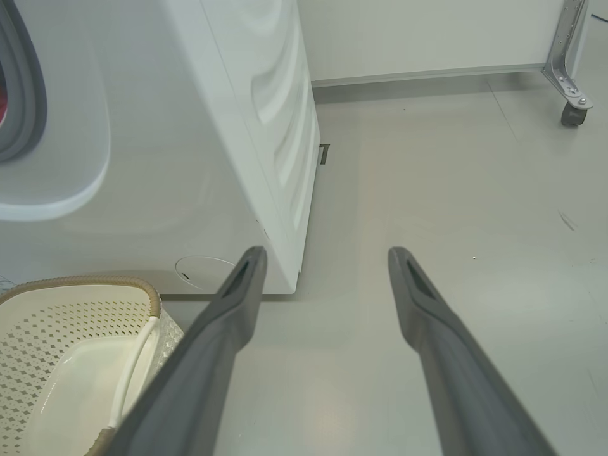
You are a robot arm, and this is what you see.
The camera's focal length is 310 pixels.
Is the washing machine at (195, 126) in excess of 32 cm from the lens?
No.
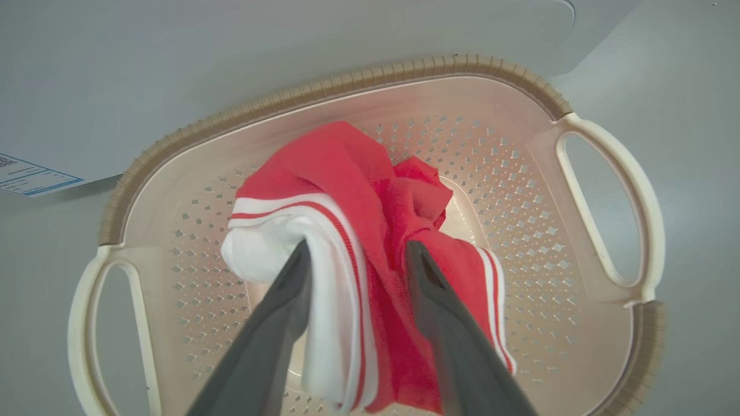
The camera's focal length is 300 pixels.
Is the point at (431, 304) in excess of 5 cm from the lens?
Yes.
